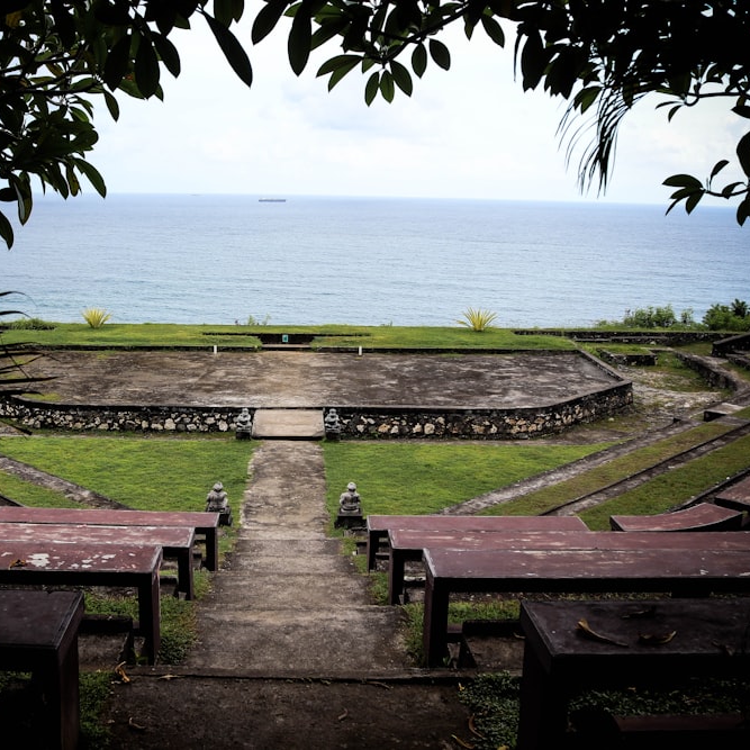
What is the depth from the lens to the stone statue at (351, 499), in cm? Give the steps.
Opposite edges: (350, 482), (350, 516)
True size parallel to the image plane ≈ 39.1 cm
Size in the image = 516 - 482 = 34 px
Focal length ≈ 700 px
Distance from the camera = focal length · true size / size in the image = 700 · 39.1 / 34 = 805.0 cm
